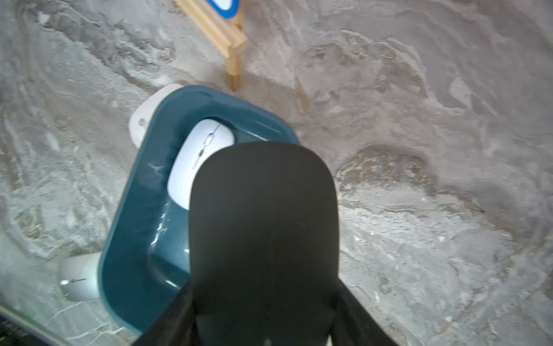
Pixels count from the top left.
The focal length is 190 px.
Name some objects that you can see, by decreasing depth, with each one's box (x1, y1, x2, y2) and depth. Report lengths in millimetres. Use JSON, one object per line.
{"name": "white plastic object", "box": [58, 252, 101, 301], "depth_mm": 256}
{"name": "teal plastic bin", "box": [99, 86, 299, 334], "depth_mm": 247}
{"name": "white plastic object", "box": [128, 83, 183, 148], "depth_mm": 240}
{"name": "white computer mouse", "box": [167, 119, 234, 210], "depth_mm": 226}
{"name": "wooden stand", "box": [175, 0, 247, 91], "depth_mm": 169}

